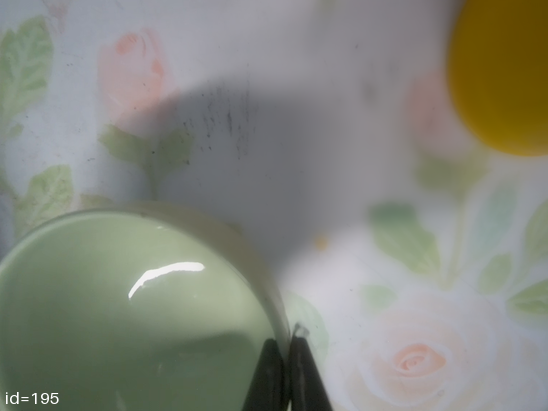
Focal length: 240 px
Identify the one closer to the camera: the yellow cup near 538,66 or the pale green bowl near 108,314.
Should be the yellow cup.
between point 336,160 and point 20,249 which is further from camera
Point 336,160 is further.
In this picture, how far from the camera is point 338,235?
It's 14.0 cm away.
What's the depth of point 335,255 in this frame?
Somewhere near 14.2 cm.
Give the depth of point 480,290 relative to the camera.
Roughly 14.0 cm.
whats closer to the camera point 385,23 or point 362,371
Going with point 385,23.
